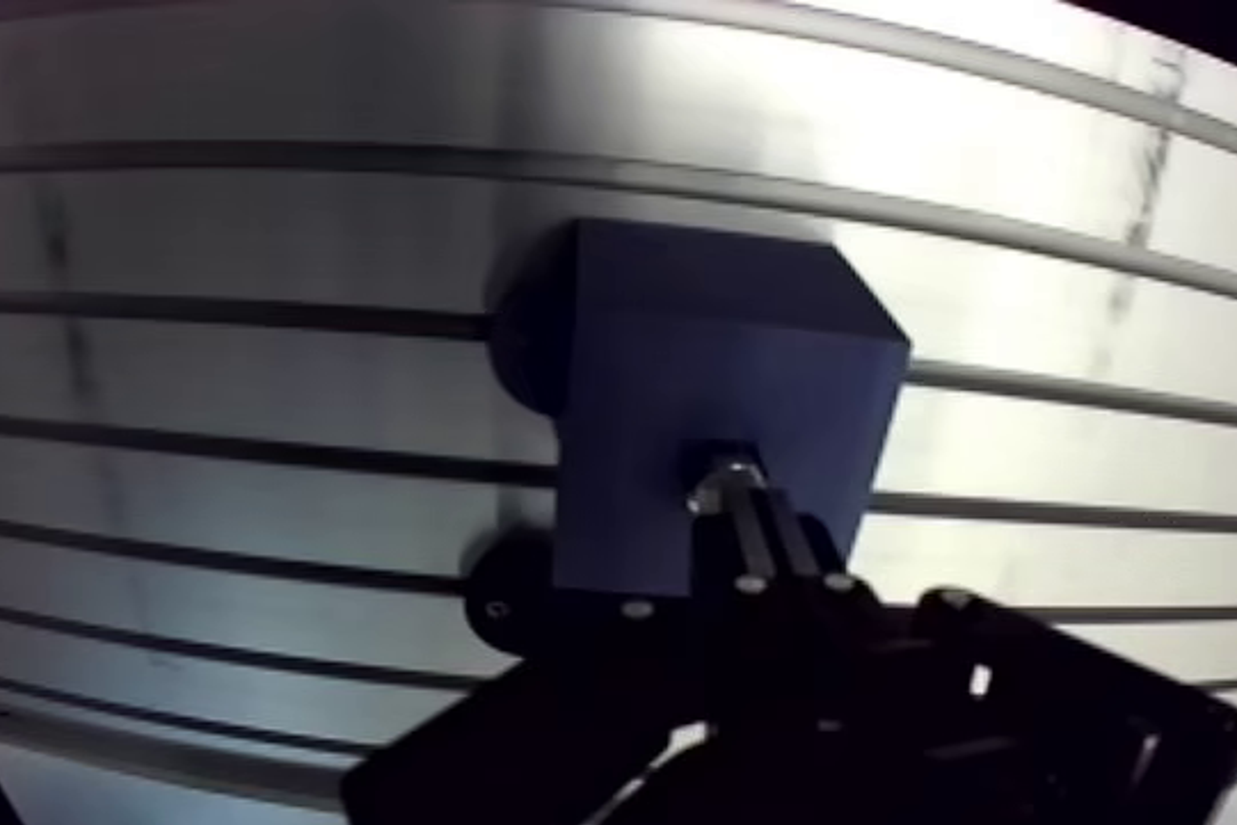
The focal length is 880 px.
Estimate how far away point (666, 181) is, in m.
0.240
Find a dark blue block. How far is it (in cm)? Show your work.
Position in the image: (739, 343)
Endpoints: (563, 409), (892, 409)
Apparent size = 892 − 563 = 329 px
Physical size ≈ 7.5 cm
Distance from the camera = focal length × physical size / apparent size = 880 × 7.5 / 329 = 20.1 cm
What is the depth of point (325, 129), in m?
0.225
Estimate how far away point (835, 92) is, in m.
0.222
